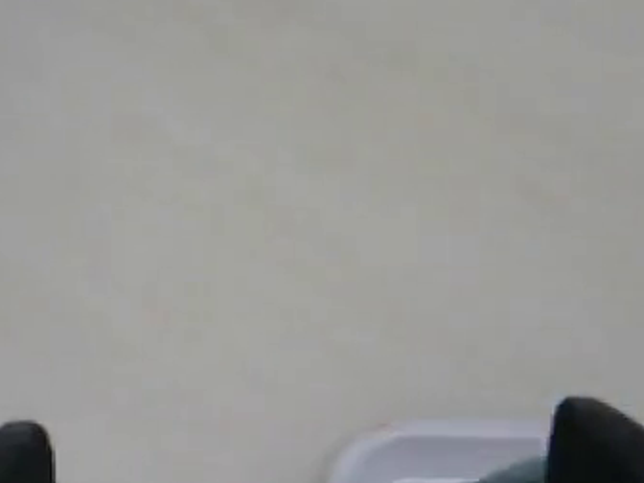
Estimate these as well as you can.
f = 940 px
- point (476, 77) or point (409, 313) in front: Point (409, 313).
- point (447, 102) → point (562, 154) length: 56 millimeters.
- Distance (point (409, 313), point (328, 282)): 33 millimeters.
